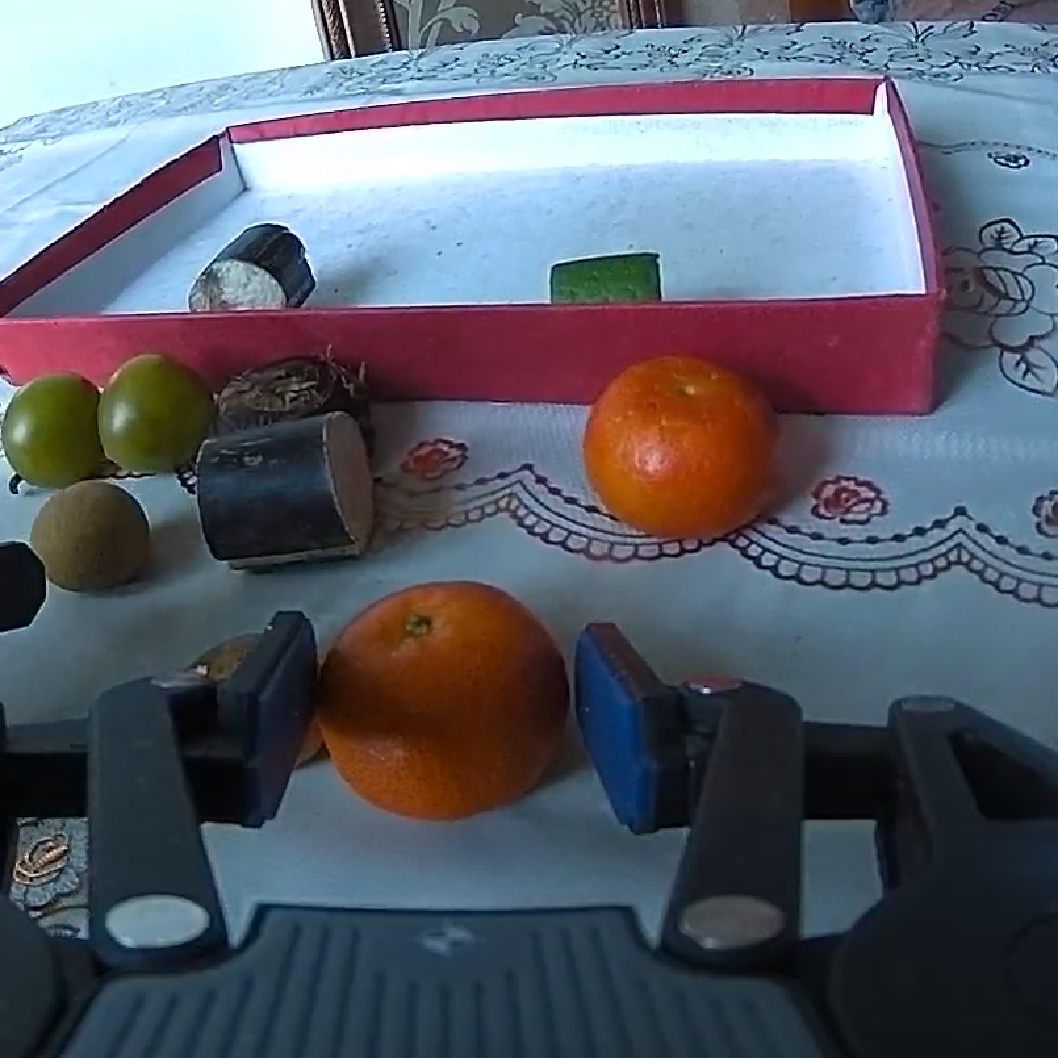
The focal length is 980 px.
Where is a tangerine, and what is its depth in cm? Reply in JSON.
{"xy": [444, 697], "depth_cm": 12.8}
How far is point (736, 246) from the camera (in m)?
0.319
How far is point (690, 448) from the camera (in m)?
0.194
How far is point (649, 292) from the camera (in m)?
0.245
